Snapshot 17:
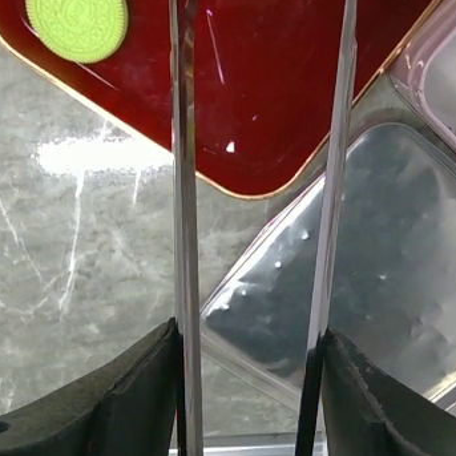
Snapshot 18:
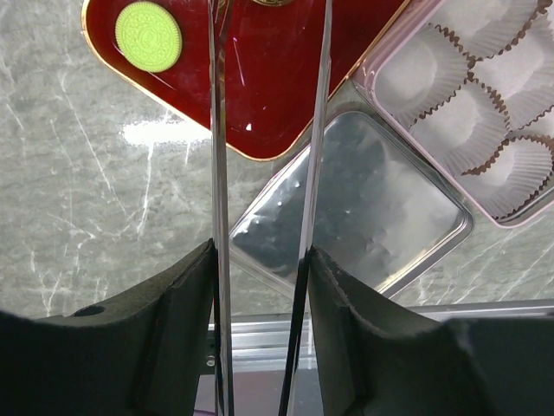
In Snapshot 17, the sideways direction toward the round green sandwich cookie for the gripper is left.
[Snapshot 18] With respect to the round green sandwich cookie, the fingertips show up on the right side of the frame.
